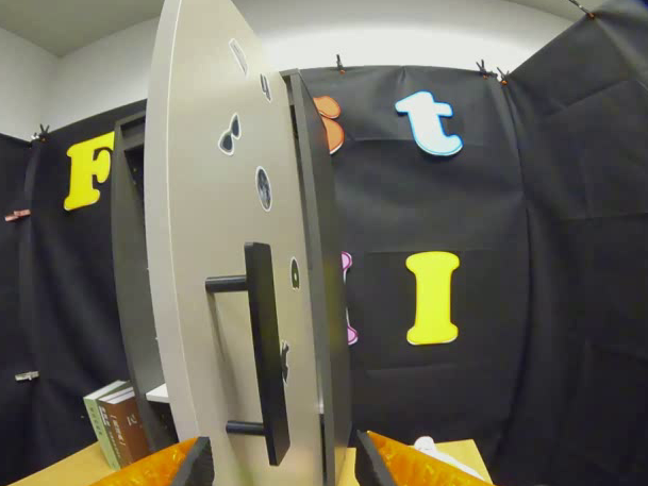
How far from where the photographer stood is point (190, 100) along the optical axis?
0.541 feet

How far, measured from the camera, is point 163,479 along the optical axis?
0.082 meters

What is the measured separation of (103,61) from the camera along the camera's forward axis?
1.049 m

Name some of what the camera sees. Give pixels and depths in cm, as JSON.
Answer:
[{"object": "door", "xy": [220, 319], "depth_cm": 16.9}]

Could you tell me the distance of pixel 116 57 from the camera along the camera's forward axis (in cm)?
104.3

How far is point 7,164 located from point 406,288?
143.1cm

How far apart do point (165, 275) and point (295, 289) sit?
0.744 feet

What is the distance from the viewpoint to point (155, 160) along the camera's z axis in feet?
0.450

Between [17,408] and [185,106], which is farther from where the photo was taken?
[17,408]

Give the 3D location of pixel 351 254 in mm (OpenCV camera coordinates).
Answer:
(69, 32, 841)

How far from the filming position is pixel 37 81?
980mm

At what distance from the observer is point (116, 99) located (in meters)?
1.014

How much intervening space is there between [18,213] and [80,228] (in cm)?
32.0

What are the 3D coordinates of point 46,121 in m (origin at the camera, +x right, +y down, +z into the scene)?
(-1.155, -0.662, 1.023)

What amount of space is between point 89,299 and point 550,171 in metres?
1.371

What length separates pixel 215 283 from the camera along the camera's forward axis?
16.1 centimetres

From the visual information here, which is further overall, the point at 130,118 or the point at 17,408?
the point at 17,408
